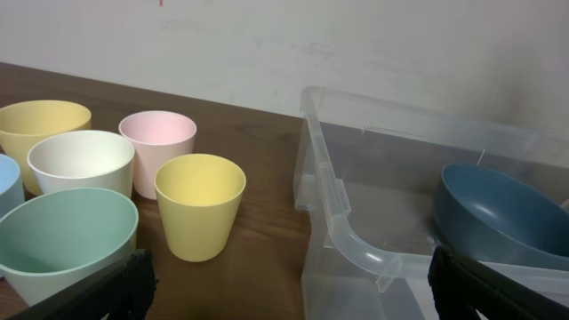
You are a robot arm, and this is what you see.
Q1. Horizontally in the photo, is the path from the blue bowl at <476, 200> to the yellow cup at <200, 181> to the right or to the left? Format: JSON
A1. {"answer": "left"}

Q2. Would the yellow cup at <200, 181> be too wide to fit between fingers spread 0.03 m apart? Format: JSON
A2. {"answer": true}

